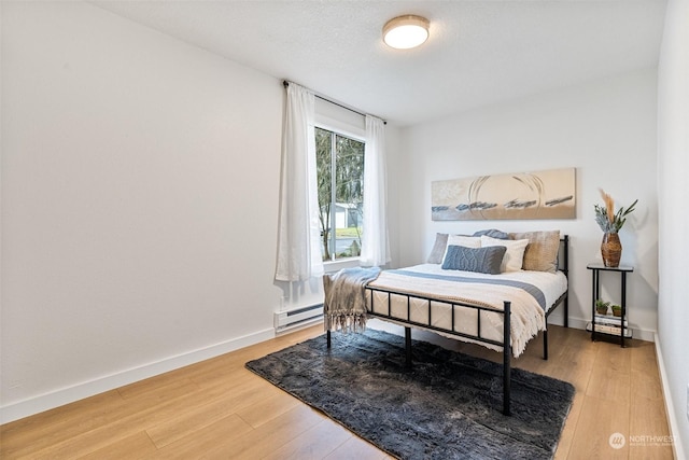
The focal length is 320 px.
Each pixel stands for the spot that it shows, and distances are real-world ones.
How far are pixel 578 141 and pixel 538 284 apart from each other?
174cm

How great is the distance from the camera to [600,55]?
2.69 metres

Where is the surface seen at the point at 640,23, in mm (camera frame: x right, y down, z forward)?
(2067, -1446, 2258)

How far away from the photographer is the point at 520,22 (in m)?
2.23

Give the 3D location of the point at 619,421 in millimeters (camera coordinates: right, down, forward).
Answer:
(1476, 1028, 1732)

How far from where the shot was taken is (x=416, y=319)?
2.24m

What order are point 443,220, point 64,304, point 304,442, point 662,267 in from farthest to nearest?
point 443,220 → point 662,267 → point 64,304 → point 304,442

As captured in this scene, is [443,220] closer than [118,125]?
No

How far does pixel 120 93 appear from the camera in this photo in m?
2.20

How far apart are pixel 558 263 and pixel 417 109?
2.33 metres

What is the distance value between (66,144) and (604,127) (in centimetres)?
443

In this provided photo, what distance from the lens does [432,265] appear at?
362cm

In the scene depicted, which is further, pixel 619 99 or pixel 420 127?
pixel 420 127

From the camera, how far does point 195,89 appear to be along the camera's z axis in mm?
2572

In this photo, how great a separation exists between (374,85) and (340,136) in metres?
0.85

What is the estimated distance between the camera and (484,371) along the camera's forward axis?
2309mm

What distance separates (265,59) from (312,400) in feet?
8.72

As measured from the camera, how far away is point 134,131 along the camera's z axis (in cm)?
226

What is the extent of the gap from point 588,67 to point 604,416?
282 cm

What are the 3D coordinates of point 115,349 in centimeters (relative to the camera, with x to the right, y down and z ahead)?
(-155, 81, 219)

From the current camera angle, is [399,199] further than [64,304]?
Yes

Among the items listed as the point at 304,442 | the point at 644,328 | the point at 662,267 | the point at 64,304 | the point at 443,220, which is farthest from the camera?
the point at 443,220

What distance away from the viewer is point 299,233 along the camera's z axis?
126 inches
